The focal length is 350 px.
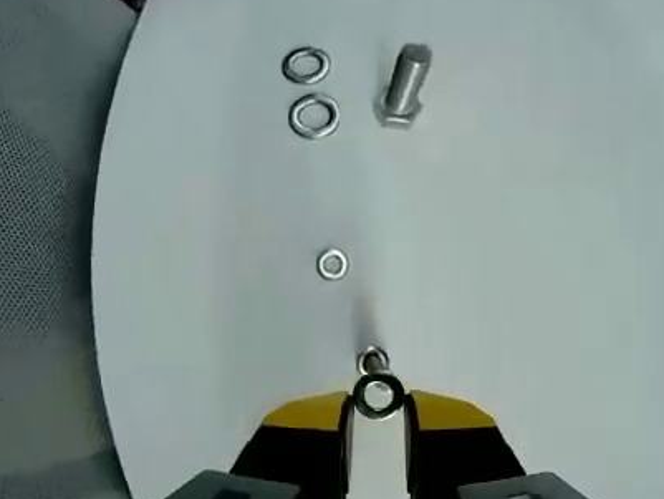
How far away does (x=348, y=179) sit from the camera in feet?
0.745

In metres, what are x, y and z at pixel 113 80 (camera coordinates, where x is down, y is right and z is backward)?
(-0.157, -0.214, -0.259)

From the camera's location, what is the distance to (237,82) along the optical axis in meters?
0.240

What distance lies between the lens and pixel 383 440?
20.2 centimetres

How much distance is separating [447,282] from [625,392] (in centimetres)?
20.1

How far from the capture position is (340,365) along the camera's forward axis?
210 mm

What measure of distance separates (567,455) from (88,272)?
1.351ft

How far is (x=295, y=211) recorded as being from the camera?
22.4cm

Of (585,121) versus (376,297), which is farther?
(585,121)

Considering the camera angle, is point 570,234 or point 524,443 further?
point 570,234

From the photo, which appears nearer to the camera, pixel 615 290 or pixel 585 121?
pixel 615 290

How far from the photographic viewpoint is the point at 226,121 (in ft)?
0.770

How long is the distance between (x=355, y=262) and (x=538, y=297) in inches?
5.25

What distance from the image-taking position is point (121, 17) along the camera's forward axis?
0.803ft

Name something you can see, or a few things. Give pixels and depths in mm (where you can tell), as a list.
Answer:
- thin upright threaded stud [371, 362]: 206 mm
- small silver ring washer [378, 398]
- white round table [557, 176]: 229 mm

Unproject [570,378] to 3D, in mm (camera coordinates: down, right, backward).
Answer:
(100, 176, -205)

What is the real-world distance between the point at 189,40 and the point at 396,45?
0.586ft

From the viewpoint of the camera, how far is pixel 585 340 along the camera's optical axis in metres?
0.210
